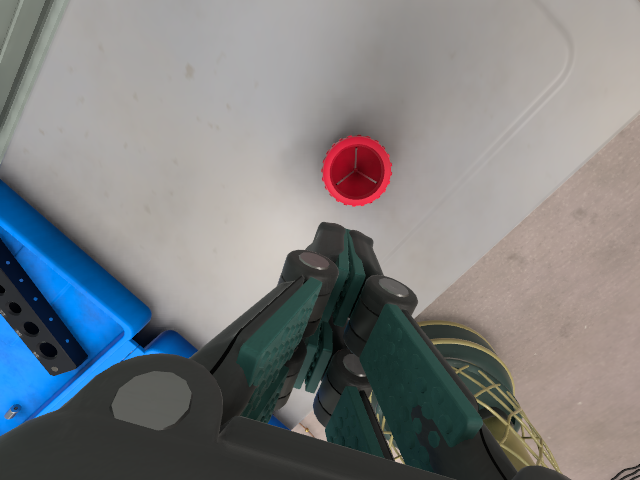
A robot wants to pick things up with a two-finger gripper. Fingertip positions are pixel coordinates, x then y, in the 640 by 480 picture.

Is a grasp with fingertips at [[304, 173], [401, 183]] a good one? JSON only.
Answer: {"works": true}

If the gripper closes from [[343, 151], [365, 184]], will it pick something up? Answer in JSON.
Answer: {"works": false, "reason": "too_narrow"}

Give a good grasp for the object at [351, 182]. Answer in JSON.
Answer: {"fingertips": [[317, 191], [393, 141]]}

